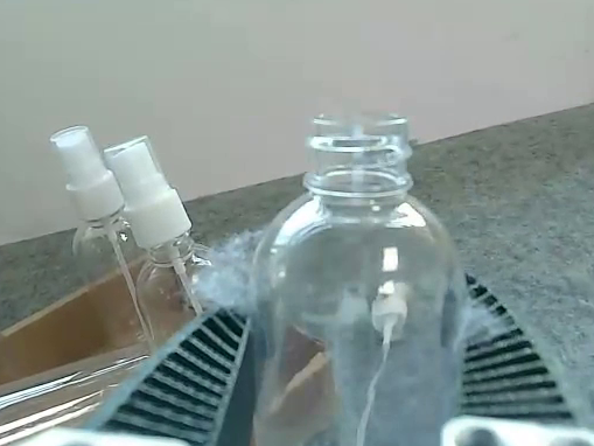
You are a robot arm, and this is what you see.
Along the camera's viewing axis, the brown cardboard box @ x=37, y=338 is 29 cm out.
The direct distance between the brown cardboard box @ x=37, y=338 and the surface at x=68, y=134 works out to 12 cm.
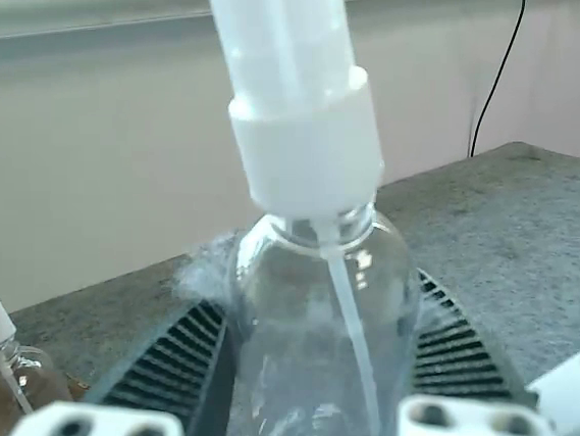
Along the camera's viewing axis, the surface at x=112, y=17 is 39 cm out.
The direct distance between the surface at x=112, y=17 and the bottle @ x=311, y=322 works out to 38 cm.
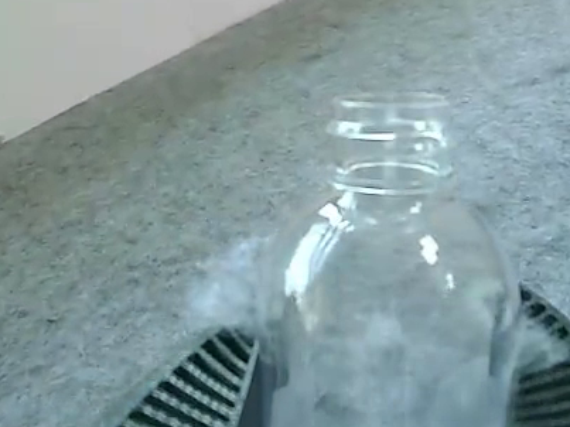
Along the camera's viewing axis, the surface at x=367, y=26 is 56 cm out.
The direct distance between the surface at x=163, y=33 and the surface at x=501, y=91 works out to 30 cm.
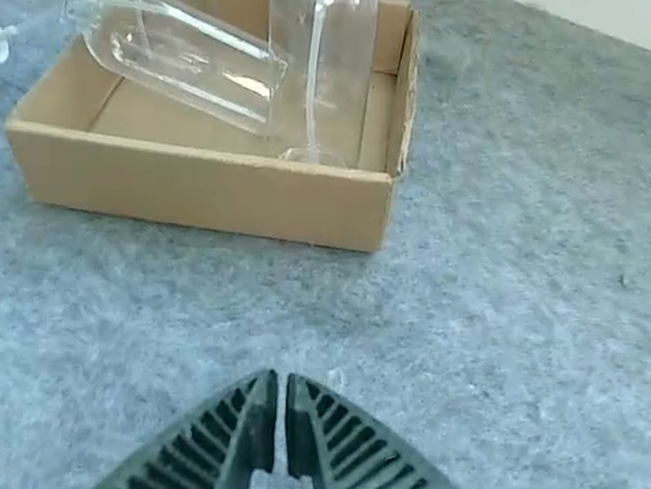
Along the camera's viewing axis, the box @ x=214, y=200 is 24 cm out.
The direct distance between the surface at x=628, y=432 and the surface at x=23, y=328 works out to 22 cm.
